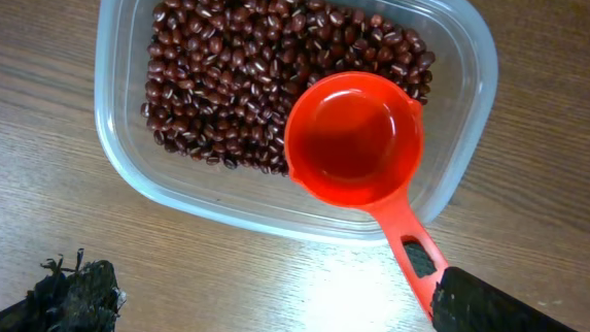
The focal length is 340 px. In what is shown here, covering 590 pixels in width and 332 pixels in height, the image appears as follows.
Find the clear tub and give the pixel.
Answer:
(118, 151)

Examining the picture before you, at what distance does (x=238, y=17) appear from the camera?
0.496ft

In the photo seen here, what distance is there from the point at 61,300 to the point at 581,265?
321 millimetres

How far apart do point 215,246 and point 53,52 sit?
0.17 m

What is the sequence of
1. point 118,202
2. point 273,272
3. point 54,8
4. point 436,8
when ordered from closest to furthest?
point 436,8
point 54,8
point 118,202
point 273,272

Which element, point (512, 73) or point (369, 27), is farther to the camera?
point (512, 73)

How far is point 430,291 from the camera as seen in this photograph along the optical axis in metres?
0.16

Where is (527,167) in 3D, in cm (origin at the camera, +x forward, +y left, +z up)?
(22.7, -15.4, -0.1)

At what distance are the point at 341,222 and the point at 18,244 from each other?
0.813 ft

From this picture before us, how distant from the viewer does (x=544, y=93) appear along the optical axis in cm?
21.1

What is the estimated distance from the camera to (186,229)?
240 millimetres

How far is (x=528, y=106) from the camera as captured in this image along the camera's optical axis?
0.21 meters

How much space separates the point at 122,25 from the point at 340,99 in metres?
0.10

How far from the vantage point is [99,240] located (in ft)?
0.80

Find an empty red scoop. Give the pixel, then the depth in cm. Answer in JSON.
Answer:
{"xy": [354, 138], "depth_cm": 15.8}

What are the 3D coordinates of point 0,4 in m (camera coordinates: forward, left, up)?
(0.188, 0.175, 0.096)

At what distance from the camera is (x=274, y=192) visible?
230 millimetres

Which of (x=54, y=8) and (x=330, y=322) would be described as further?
(x=330, y=322)

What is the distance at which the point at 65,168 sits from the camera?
0.731 ft
